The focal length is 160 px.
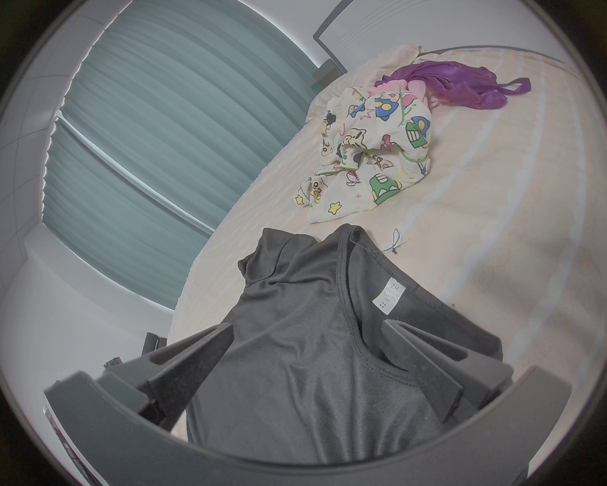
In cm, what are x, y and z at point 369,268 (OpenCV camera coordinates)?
(7.1, 2.7, 16.8)

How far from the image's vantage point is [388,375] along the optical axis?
10.1cm

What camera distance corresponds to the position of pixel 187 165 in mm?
1156

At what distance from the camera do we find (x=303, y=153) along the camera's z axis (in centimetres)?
58.1

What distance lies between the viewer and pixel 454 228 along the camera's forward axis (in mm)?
123

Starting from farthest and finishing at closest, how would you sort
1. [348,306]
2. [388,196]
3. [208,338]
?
[388,196], [348,306], [208,338]

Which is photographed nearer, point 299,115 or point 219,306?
point 219,306

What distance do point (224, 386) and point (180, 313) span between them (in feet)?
2.675

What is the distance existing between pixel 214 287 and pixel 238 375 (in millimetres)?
371

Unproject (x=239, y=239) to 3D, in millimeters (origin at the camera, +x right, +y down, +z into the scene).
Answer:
(-228, -12, 566)

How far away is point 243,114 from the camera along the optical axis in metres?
1.085

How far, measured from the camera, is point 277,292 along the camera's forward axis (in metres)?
0.243

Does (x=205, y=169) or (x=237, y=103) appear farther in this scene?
(x=205, y=169)

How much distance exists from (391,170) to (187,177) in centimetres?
161.2

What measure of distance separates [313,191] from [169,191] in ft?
5.261

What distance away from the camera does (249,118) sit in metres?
1.123

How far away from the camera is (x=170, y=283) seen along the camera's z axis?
1.714 metres

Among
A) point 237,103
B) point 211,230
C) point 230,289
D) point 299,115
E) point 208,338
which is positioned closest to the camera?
point 208,338

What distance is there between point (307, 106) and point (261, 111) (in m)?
0.415

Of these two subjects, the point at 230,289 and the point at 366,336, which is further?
the point at 230,289

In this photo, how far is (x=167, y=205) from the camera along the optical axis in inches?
49.62

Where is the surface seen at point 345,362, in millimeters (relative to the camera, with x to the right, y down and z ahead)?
(40, 113, 133)

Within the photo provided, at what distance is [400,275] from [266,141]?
1.510 metres
